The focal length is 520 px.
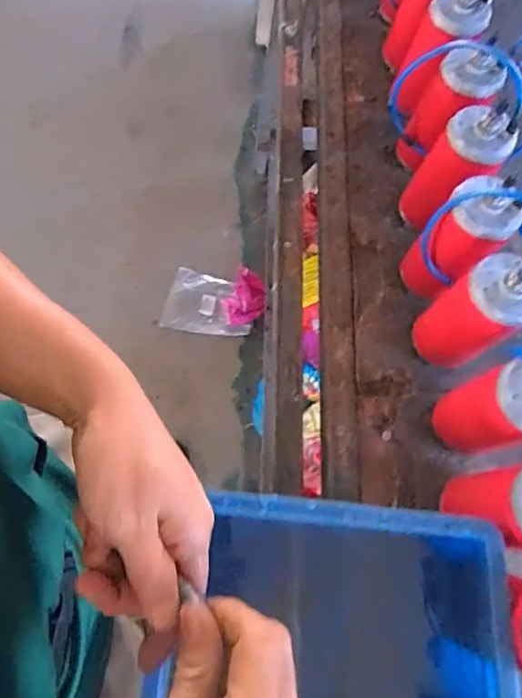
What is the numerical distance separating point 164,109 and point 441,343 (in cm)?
137.0

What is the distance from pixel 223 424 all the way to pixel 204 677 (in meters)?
1.174

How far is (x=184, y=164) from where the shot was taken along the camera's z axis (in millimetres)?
1695

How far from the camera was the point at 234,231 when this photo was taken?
1520 millimetres

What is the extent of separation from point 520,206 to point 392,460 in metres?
0.318

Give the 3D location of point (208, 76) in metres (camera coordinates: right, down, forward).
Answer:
(-0.167, -0.870, 1.578)

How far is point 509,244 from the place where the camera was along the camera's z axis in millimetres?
578

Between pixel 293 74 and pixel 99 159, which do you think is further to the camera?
pixel 99 159

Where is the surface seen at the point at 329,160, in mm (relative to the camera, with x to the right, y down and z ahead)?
(99, -276, 746)

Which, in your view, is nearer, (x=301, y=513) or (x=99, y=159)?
(x=301, y=513)

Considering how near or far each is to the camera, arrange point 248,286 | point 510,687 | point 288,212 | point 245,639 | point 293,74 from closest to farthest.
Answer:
point 245,639 → point 510,687 → point 288,212 → point 293,74 → point 248,286

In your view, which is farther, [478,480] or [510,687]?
[478,480]

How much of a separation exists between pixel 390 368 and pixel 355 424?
0.277 ft

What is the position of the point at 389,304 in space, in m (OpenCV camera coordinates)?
(0.169, -0.061, 0.707)

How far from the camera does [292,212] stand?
0.703 m

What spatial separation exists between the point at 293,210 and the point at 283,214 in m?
0.021

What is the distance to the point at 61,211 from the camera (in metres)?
1.901

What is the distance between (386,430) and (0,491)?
0.463 metres

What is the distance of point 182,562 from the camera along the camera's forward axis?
1.019ft

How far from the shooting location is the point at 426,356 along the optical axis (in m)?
0.664

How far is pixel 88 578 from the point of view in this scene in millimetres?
312

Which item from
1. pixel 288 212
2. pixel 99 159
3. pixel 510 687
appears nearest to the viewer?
pixel 510 687

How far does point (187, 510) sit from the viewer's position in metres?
0.306
